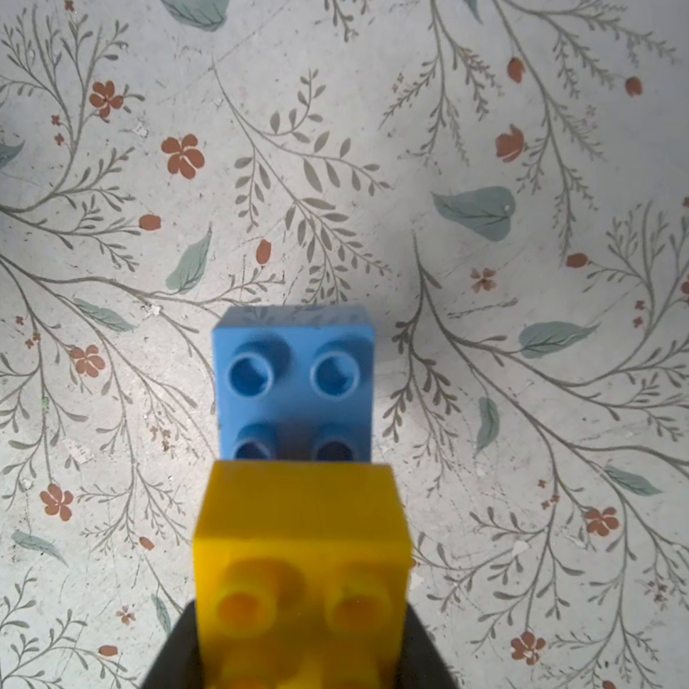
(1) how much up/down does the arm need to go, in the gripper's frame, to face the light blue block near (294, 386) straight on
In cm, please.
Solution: Jog 4.3 centimeters up.
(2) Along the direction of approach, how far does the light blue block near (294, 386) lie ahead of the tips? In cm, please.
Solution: That'd be 1.5 centimeters.
